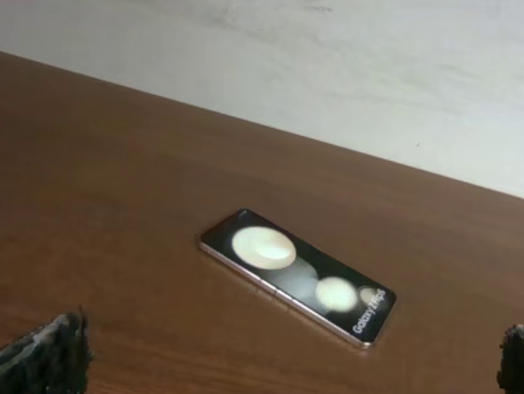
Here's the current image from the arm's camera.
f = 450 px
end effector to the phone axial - 0.229 m
